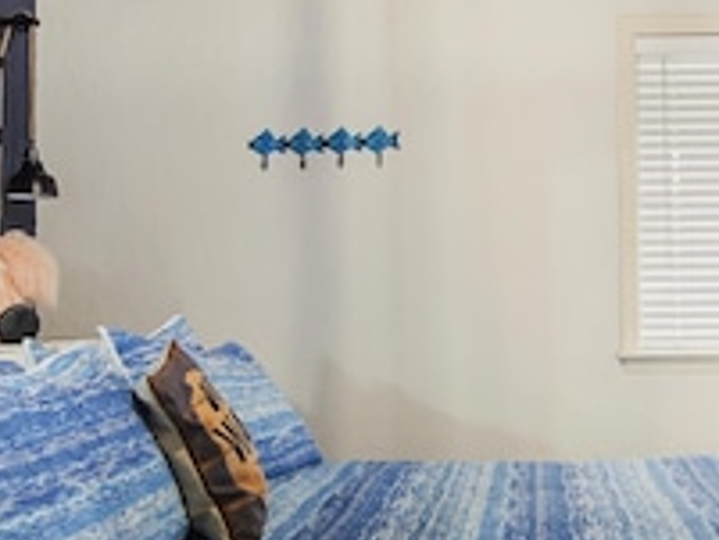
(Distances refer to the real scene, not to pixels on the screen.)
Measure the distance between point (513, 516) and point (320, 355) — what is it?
1.63m

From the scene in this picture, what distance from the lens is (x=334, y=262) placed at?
3522 mm

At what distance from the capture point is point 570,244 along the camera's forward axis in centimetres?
334

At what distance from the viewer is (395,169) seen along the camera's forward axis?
348 centimetres

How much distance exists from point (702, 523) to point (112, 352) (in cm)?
130

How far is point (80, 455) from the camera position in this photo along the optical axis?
5.18ft

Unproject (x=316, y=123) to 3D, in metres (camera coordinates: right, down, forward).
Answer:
(-0.13, -0.54, 3.55)

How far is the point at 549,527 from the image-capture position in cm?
185

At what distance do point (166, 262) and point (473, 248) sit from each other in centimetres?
114

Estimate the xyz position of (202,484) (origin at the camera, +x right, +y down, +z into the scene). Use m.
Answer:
(-0.28, 0.41, 1.86)

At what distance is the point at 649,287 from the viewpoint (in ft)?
10.9

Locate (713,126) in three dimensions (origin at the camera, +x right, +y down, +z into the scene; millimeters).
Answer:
(1306, -525, 3281)

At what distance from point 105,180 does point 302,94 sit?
31.6 inches

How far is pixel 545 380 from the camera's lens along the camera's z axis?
3343mm

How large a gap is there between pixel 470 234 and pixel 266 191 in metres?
0.77

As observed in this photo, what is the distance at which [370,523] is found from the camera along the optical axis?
77.2 inches

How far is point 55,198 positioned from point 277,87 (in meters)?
0.89

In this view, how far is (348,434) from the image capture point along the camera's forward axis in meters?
3.49
